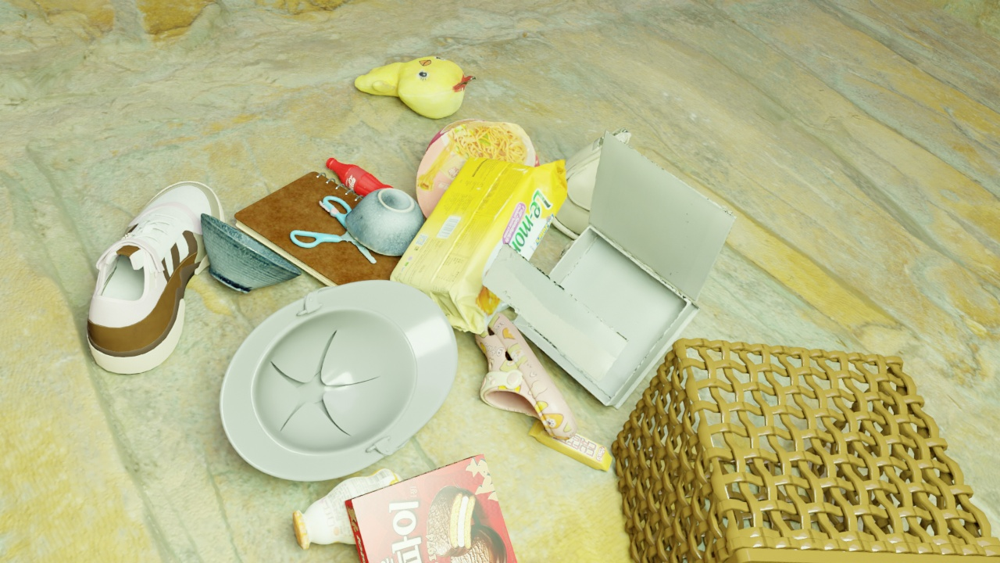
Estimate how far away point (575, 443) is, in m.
0.817
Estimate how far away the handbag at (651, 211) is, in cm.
102.5
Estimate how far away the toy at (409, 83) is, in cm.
121.5
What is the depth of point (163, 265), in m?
0.784
